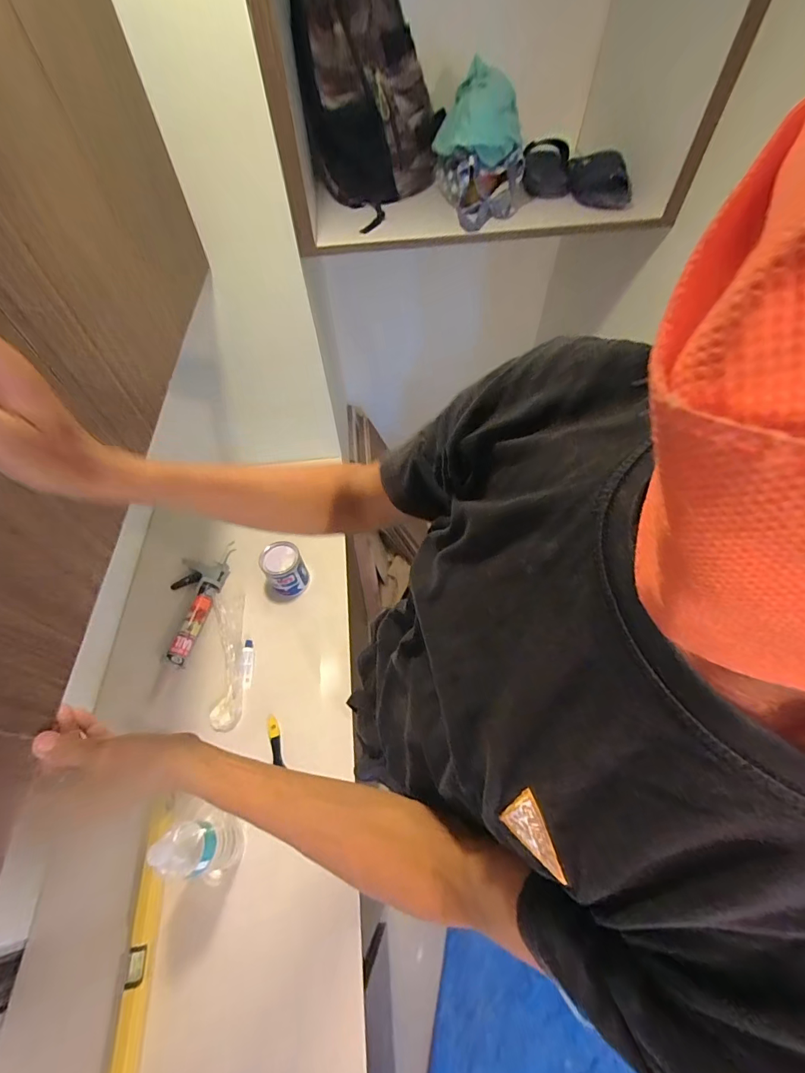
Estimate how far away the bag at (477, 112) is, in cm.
104.0
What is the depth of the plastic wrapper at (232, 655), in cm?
97.9
